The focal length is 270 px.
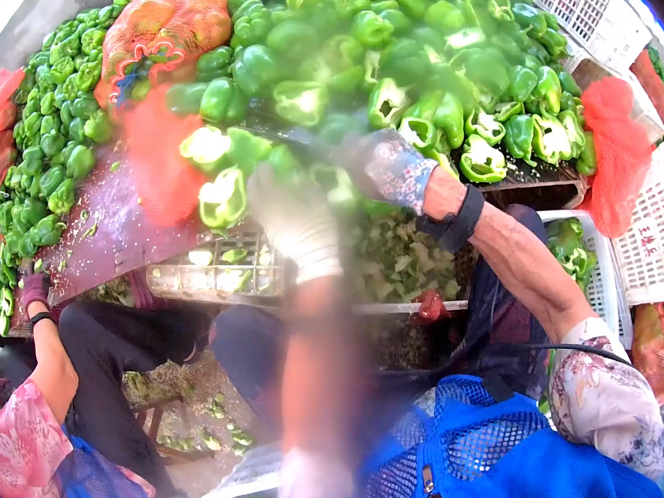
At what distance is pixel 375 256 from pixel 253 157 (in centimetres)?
35.4

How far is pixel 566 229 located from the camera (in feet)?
1.514

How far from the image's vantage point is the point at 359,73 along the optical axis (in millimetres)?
435

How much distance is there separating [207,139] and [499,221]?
44.8cm

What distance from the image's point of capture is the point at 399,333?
69.4 centimetres

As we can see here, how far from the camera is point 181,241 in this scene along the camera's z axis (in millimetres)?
416

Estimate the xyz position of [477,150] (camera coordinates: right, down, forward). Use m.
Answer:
(0.235, -0.161, 0.374)

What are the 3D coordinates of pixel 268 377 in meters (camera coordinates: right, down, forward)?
(-0.080, 0.164, 0.314)

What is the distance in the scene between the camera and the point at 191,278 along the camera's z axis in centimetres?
42.6

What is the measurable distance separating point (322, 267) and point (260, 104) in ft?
1.171

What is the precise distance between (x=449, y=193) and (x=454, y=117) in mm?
188

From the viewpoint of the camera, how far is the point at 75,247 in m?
0.440

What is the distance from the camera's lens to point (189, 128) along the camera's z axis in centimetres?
40.4

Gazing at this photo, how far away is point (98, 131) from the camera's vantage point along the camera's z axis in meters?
0.465

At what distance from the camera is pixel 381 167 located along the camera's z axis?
0.273 metres

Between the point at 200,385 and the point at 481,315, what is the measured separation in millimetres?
777

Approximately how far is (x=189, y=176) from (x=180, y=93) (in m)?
0.190

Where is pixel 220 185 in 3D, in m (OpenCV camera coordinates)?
(-0.168, -0.098, 0.385)
